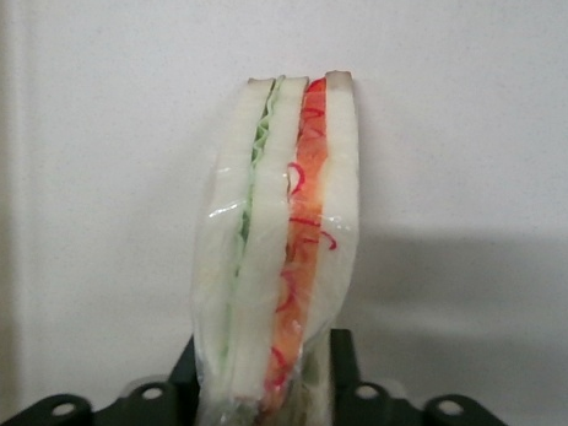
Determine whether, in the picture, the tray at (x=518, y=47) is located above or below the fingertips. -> above
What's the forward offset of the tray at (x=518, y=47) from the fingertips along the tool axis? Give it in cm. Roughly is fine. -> 6 cm
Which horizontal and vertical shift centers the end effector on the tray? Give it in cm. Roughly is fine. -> 10 cm to the right and 11 cm up
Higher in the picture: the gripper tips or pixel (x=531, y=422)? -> the gripper tips
